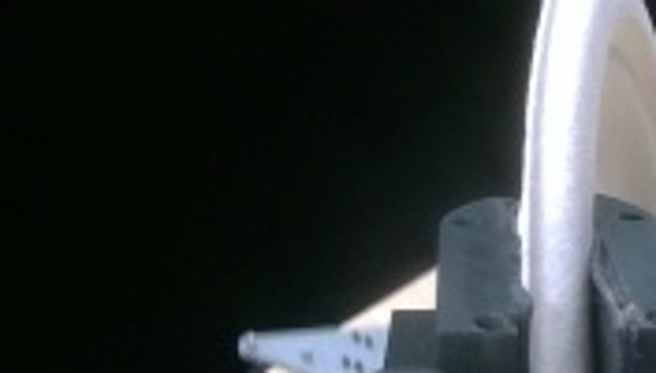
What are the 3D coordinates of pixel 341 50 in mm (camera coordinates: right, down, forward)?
(27, -232, 1405)

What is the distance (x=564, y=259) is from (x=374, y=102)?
1367mm

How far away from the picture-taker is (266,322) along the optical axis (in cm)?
149.2

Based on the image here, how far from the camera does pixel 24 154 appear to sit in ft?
4.343

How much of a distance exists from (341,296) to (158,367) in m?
0.338

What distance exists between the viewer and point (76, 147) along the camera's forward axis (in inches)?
52.64

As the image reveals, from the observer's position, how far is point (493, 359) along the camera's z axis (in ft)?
0.250

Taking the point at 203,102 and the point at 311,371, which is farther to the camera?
the point at 203,102

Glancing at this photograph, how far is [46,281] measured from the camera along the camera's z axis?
138.2 cm

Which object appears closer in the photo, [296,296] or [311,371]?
[311,371]

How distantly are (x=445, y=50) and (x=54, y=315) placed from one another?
795 mm

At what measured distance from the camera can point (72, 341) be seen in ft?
4.646

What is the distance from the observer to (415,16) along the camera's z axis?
1.425m

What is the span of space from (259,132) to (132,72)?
21.8cm

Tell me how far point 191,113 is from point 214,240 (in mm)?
220

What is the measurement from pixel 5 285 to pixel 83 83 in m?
0.343

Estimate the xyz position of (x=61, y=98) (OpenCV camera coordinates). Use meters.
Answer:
(-0.395, -0.132, 1.314)

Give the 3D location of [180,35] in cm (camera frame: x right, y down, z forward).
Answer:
(-22.4, -23.6, 133.3)

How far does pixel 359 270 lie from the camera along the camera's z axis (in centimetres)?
151.3

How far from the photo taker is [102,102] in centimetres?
132.8
